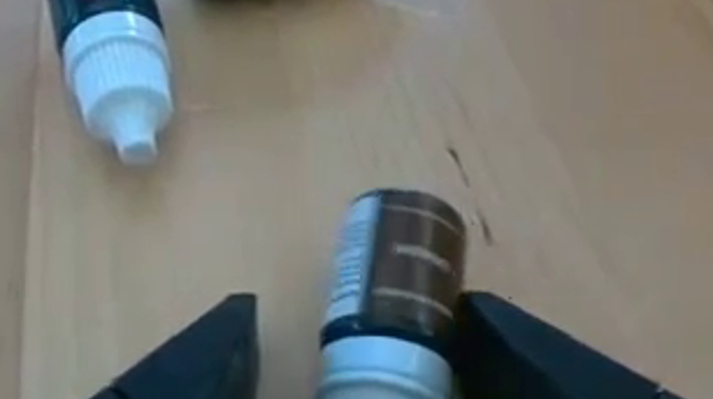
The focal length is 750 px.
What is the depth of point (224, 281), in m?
0.108
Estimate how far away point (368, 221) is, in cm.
9.8
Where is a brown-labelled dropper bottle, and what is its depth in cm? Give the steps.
Pixel: (402, 240)
Edge pixels: (324, 373), (451, 386)
Span in pixels = sqrt((451 - 324)^2 + (386 - 373)^2) = 128 px
Real span: about 1.5 cm
Depth = focal length * real span / span in pixels = 750 * 1.5 / 128 = 8.8 cm
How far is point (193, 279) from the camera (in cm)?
10.8
